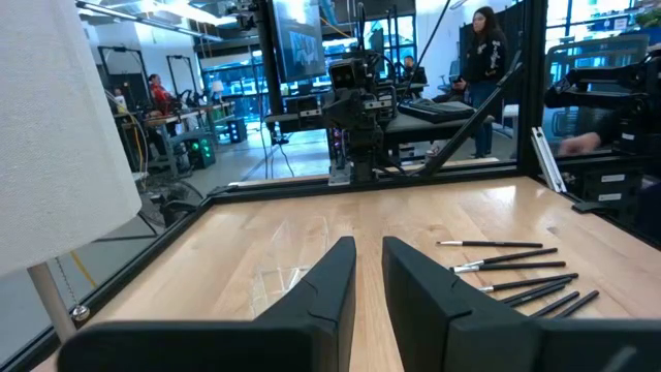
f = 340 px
lateral and vertical end effector move to the black handle at (540, 252): right 10.4 inches; down 6.9 inches
end effector approach offset of the dark stick at (572, 295): 8.0 inches
required vertical fingertip shift to the dark stick at (572, 295), wrist frame: down 6.8 inches
forward fingertip travel left to the black handle at (540, 252): 11.5 inches
hand lateral shift for the dark stick at (572, 295): right 9.8 inches
